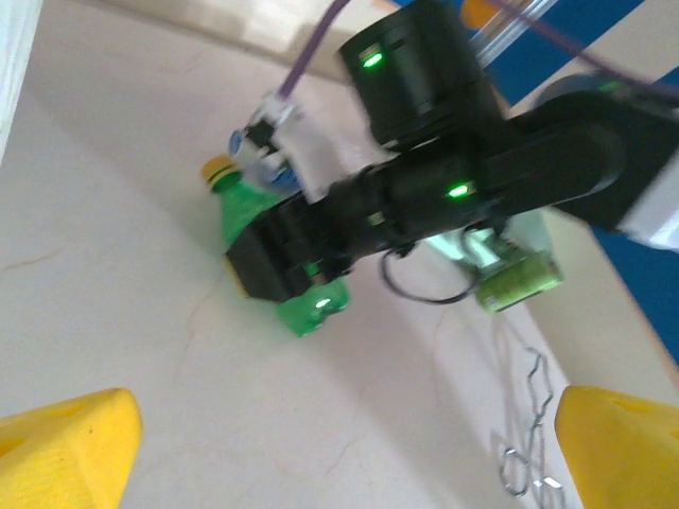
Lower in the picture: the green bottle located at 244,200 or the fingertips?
The fingertips.
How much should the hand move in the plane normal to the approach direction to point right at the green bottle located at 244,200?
Left 84 mm, then down 40 mm.
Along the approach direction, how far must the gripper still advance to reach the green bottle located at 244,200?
266 mm.
